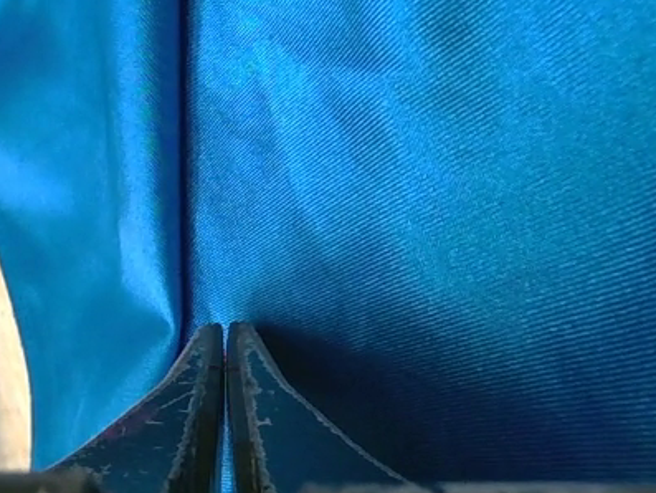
Which is at a greater distance from the camera, the spot at pixel (351, 194) or the napkin at (570, 85)? Format: JSON
=> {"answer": "spot at pixel (351, 194)"}
Along the viewing direction, how far away is the spot at pixel (248, 9)? Use inches. No need to be exact. Format: JSON
=> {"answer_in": 5}
Measure the straight-line distance from the spot at pixel (118, 351) to the spot at pixel (351, 194). Use inches. No need to be exact. Format: JSON
=> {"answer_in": 4}
farther from camera: the spot at pixel (118, 351) than the spot at pixel (597, 25)? Format: JSON
=> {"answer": true}
